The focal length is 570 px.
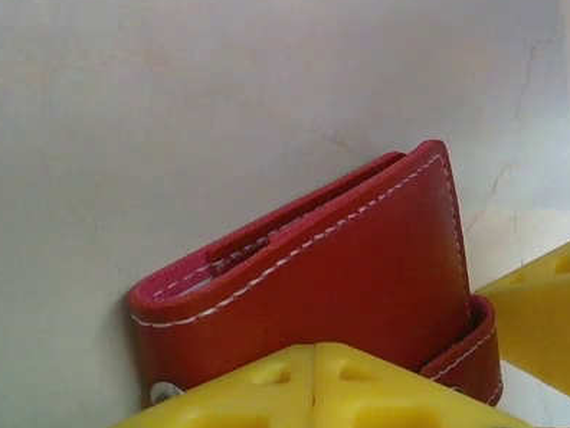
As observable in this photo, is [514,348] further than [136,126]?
Yes

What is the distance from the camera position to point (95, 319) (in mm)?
80

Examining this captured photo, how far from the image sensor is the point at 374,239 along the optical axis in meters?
0.103

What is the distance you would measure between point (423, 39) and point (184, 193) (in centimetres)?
8.4

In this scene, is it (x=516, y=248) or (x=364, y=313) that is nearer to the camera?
(x=364, y=313)

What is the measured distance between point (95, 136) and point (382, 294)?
0.057 meters

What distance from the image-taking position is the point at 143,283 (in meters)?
0.083

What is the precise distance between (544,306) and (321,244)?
0.081 meters

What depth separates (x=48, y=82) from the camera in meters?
0.073

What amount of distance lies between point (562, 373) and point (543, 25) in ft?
0.422

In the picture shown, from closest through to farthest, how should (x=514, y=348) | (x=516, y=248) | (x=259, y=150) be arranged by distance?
(x=259, y=150), (x=514, y=348), (x=516, y=248)

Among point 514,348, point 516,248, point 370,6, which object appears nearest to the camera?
point 370,6

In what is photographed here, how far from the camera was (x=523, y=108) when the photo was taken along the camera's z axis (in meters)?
0.191

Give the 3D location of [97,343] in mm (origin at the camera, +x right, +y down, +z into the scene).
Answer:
(-26, 18, 80)

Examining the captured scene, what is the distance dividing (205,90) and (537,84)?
15.5cm

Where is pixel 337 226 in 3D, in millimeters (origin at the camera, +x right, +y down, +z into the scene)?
(9, 2, 96)

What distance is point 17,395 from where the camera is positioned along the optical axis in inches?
2.86

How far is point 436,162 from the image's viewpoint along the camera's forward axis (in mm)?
115

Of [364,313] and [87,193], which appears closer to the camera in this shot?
[87,193]

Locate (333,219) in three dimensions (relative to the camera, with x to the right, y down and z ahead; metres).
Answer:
(0.008, 0.001, 0.096)

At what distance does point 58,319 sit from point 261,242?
0.034 m

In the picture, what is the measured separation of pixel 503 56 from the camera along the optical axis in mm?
178

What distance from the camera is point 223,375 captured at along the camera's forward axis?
0.272 ft
